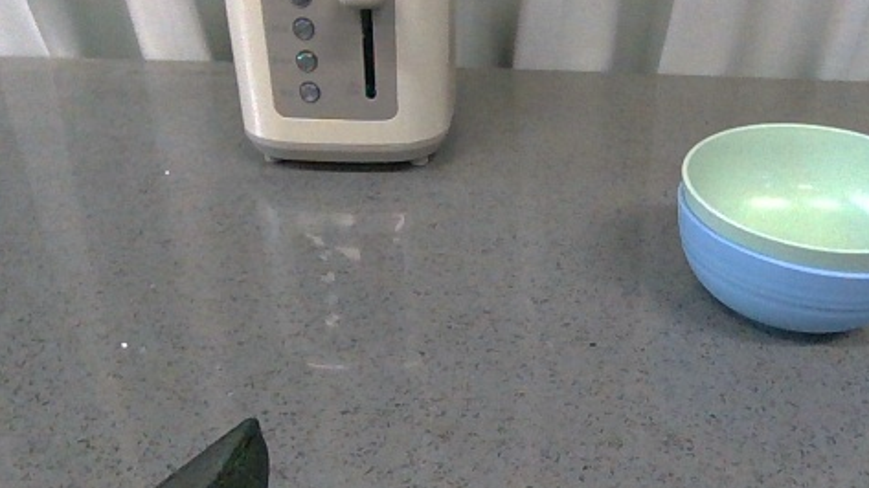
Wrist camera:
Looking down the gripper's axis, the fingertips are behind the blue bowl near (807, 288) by 21 cm.
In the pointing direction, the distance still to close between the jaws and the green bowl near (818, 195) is 32 cm.
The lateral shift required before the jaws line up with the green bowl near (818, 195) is 18 cm to the right.
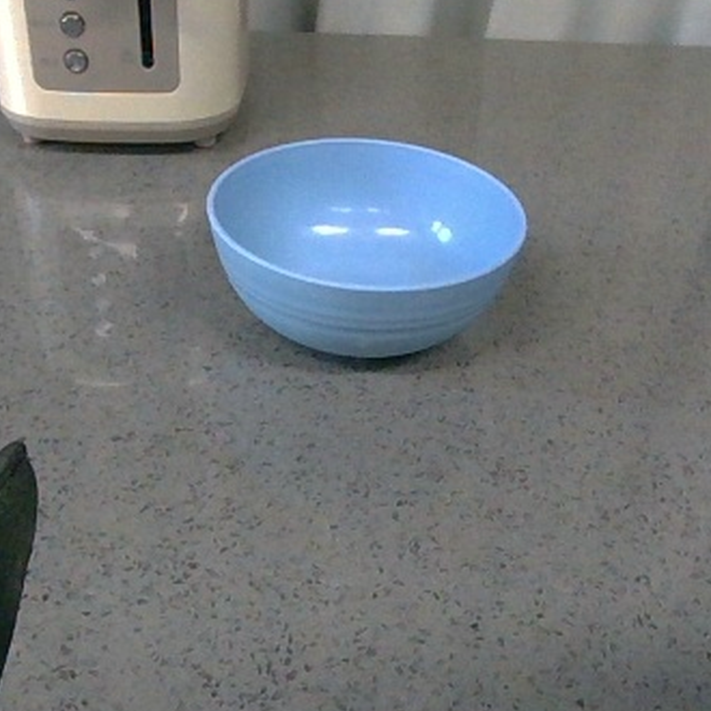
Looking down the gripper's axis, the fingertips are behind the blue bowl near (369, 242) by 30 cm.
